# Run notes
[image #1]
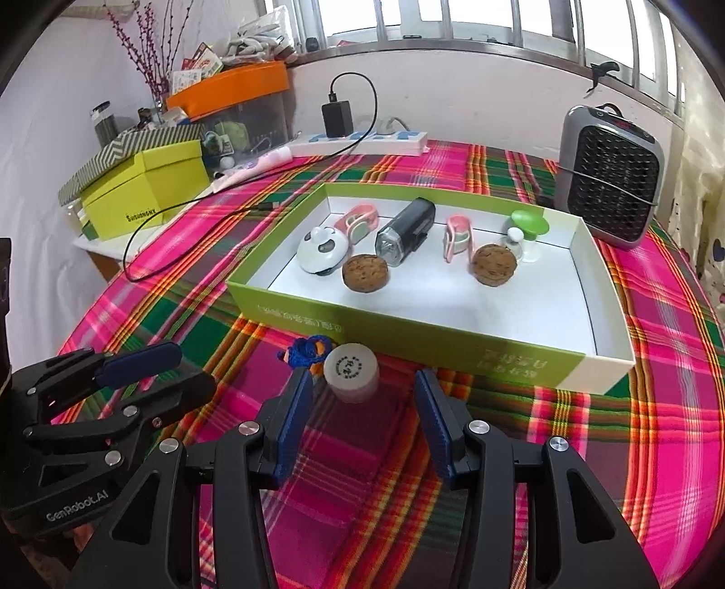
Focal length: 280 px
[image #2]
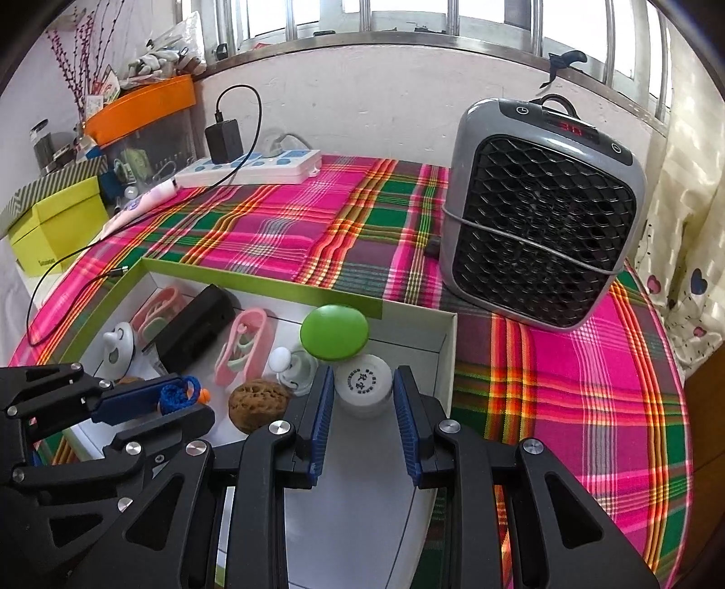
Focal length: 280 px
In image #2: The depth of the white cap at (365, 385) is 119 mm.
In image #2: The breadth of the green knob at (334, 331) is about 33 mm.
